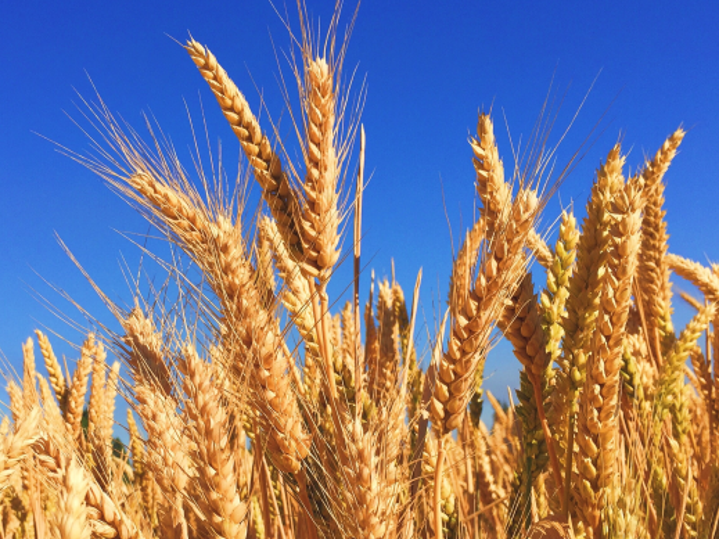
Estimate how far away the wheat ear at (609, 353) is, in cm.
26.5
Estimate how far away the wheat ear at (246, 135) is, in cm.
30.7
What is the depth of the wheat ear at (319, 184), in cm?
29.1
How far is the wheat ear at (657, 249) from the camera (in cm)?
47.6
